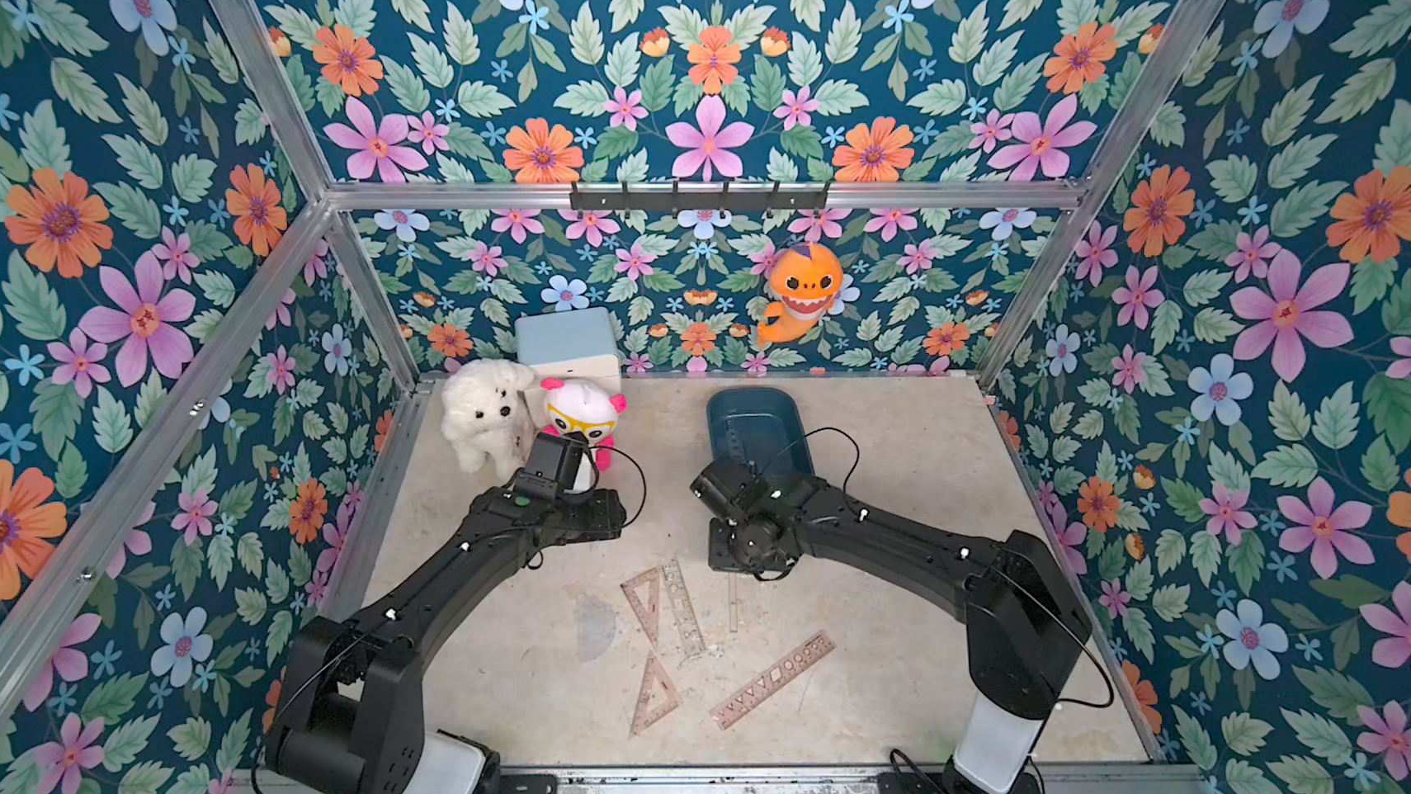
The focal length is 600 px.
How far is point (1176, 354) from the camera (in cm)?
81.1
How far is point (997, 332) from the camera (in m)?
1.186
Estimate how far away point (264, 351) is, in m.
0.852
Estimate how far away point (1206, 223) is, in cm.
76.5
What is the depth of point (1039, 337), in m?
1.106
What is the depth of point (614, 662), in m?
0.874
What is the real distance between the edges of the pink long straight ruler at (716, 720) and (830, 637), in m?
0.205
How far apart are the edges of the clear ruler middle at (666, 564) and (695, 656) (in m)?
0.146
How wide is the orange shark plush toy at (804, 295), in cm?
10.3
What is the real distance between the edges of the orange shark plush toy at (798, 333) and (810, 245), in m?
0.154
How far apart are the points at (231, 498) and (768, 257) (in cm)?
89.5
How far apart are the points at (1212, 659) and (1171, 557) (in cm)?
13.2
